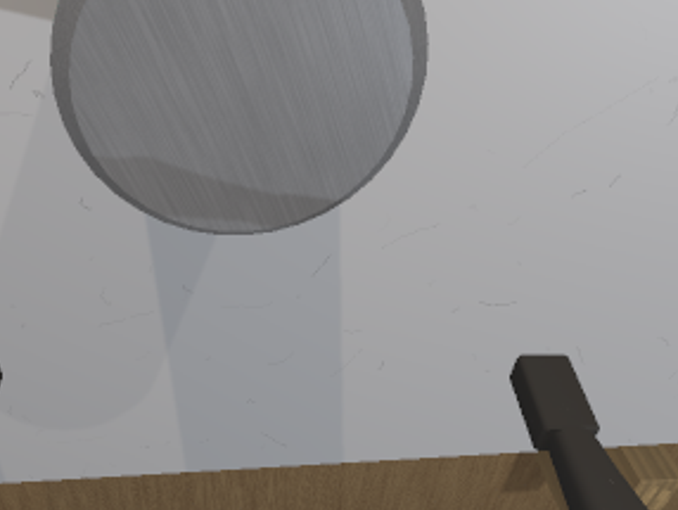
**Length of the straight line joining the spot at (363, 366) and the can located at (235, 27)? No need to be exact.**
25 centimetres

**depth of the spot at (363, 366)
No need to be exact.**
35 centimetres

**I'd like to know which is nearer the camera: the can located at (235, 27) or the spot at (458, 231).**
the can located at (235, 27)

**Could you check if the spot at (278, 394) is closer to the camera than 80 centimetres? Answer yes or no.**
yes

**What is the true 3D distance from the spot at (278, 394) to the spot at (84, 141)? No need to be exact.**
25 centimetres

